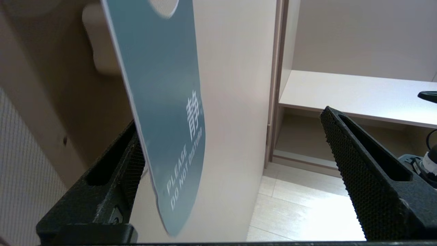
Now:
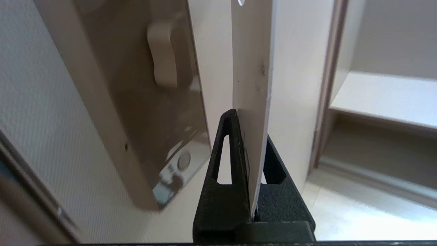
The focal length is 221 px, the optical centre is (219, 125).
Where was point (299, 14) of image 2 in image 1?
[249, 14]
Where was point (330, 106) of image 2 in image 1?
[279, 101]
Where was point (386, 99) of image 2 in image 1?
[324, 93]
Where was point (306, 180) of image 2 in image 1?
[263, 173]
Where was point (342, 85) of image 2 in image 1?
[287, 82]
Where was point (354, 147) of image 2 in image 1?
[301, 138]
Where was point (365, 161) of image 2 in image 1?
[311, 150]
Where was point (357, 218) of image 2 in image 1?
[310, 202]
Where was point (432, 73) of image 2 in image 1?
[355, 69]
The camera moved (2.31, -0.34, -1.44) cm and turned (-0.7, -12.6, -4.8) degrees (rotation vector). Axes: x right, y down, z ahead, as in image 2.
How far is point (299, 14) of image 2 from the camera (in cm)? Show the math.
Match in image 1: (249, 14)
Lens distortion: small
With the camera's turn undone = (249, 14) rotated by (0.7, 12.6, 4.8) degrees = (311, 9)
Parallax in x = 311 - 299 = 12 px
Pixels from centre = 311 - 219 = 92 px
Depth = (focal length × move right - pixels from centre × move ahead) / parallax = (221 × 2.31 - 92 × (-1.44)) / 12 = (510.51 - (-132.48)) / 12 = 642.99 / 12 = 53.6 cm
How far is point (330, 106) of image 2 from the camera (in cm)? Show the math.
Match in image 1: (279, 101)
Lens distortion: small
With the camera's turn undone = (279, 101) rotated by (0.7, 12.6, 4.8) degrees = (338, 104)
Parallax in x = 338 - 330 = 8 px, too small to triangulate
Depth ≈ 106.5 cm
